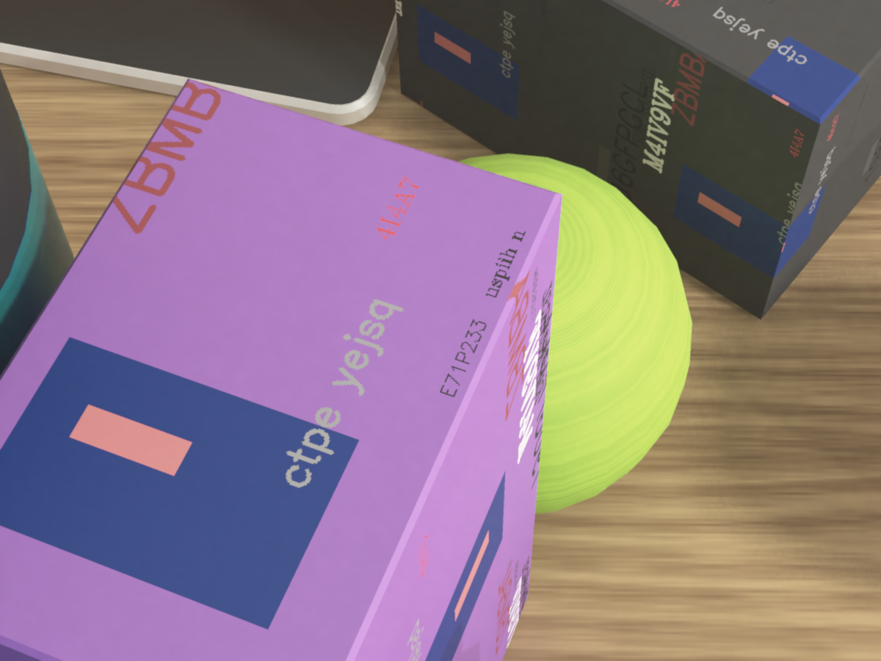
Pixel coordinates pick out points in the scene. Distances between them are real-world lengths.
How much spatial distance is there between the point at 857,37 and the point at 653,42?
0.044 meters

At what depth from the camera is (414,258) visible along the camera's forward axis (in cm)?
21.8

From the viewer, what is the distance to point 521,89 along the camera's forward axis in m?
0.393

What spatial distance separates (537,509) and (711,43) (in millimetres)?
109

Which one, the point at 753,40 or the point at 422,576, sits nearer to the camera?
the point at 422,576

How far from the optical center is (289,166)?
0.743 ft

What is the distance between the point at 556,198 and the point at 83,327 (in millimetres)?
69

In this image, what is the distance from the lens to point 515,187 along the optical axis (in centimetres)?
22.4

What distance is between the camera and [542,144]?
40.5cm

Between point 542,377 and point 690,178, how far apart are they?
0.403 ft

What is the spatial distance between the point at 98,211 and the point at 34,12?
70 millimetres

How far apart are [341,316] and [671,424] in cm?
18.3

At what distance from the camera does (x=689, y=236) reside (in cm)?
38.9

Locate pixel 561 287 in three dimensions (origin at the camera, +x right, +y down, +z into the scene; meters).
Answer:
(0.025, -0.009, 0.313)

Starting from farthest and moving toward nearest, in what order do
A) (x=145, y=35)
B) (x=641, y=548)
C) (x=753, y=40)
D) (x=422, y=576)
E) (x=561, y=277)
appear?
(x=145, y=35)
(x=641, y=548)
(x=753, y=40)
(x=561, y=277)
(x=422, y=576)

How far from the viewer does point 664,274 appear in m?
0.328

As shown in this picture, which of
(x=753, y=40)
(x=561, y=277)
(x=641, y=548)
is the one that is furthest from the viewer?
(x=641, y=548)

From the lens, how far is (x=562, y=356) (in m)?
0.311

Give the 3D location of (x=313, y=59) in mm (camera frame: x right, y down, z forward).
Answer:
(-36, -76, 432)

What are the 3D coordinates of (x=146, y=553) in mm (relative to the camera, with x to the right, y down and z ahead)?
(-37, 28, 195)

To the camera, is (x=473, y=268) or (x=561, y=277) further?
(x=561, y=277)

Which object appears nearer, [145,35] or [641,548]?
[641,548]

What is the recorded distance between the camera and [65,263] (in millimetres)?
248
